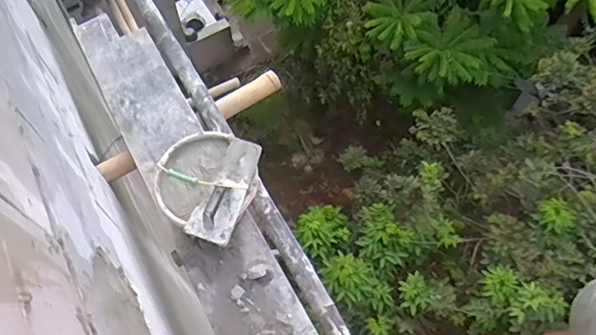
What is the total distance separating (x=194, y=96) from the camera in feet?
5.015

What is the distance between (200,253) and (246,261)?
123 millimetres

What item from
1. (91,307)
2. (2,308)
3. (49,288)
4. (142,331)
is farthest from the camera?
(142,331)

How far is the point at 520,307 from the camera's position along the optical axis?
260.6cm

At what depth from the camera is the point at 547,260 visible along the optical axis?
104.46 inches

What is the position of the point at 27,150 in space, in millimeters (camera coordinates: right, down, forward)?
(-427, -27, 740)

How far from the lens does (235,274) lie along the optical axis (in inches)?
50.61

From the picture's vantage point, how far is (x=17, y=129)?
0.743 metres

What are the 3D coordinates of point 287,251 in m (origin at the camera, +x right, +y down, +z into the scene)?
(-0.030, 0.223, 1.301)

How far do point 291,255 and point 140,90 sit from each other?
712mm

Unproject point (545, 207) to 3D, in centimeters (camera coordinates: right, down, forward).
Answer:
(125.3, 20.2, 262.9)

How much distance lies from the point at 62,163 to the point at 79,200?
9.0 cm

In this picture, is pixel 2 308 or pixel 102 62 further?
pixel 102 62

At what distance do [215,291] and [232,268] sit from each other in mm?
75

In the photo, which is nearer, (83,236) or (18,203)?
(18,203)

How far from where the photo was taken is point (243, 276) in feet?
4.193

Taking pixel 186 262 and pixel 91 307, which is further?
pixel 186 262

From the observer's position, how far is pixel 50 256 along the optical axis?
0.609 m

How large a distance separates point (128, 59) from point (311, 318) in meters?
0.995

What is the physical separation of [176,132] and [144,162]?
132 mm

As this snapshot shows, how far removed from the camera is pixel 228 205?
1.180 metres

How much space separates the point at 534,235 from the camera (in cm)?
267.9

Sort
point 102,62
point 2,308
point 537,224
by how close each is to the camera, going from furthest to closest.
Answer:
point 537,224
point 102,62
point 2,308
